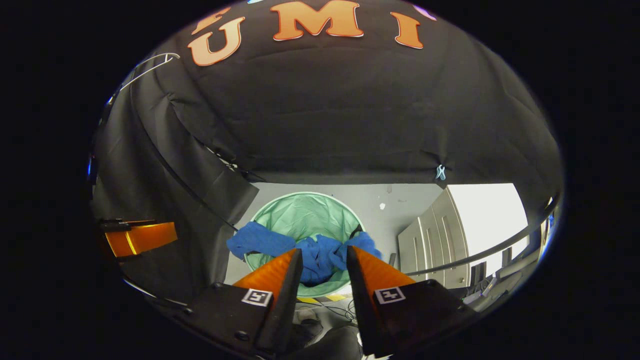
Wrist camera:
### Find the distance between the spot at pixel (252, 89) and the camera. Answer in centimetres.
Around 57.0 centimetres.

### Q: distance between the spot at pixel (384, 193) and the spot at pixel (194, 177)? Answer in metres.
About 1.289 metres, straight-line.

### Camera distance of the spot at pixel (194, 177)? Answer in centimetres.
69.3 centimetres from the camera.

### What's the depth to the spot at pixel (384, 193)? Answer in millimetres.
About 1158 millimetres from the camera.

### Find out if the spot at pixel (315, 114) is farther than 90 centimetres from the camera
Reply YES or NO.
NO

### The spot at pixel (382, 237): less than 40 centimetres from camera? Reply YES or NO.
NO

